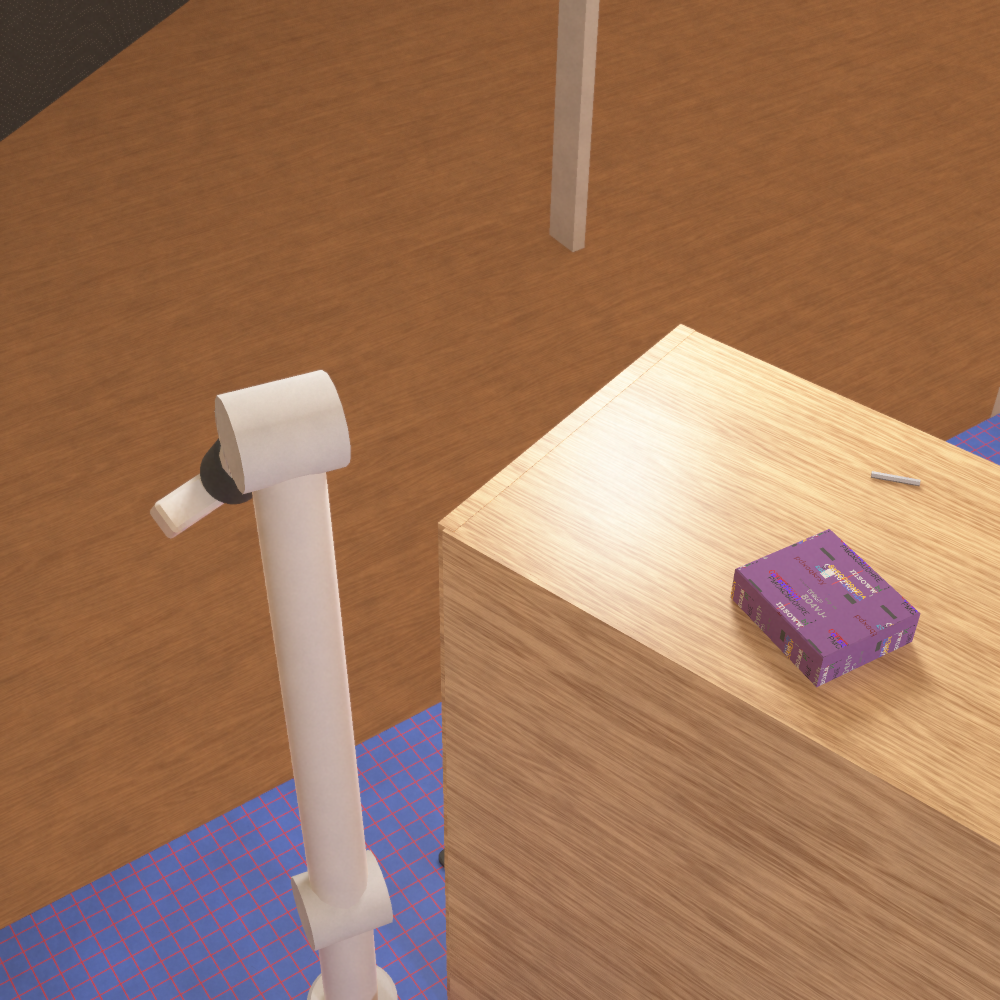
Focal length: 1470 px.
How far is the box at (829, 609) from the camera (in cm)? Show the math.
True size ≈ 9.0 cm
Edges: (774, 552), (876, 658)
Size in pixels = √((876 - 774)² + (658 - 552)²) = 147 px
Distance = focal length · true size / size in pixels = 1470 · 9.0 / 147 = 90.0 cm
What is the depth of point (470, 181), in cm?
391.1
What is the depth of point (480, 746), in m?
1.093
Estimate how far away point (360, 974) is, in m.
1.305
